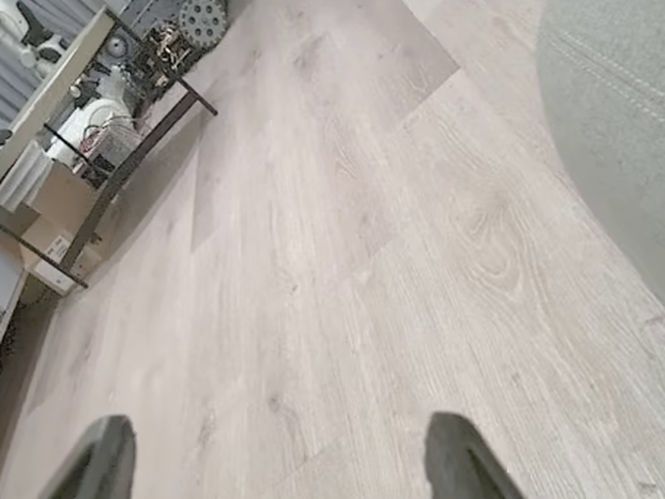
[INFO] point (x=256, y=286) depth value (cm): 139.1
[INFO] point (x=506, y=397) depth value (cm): 76.9
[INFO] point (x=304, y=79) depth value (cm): 198.9
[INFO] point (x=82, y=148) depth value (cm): 286.1
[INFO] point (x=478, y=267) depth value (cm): 94.4
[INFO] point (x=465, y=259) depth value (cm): 97.1
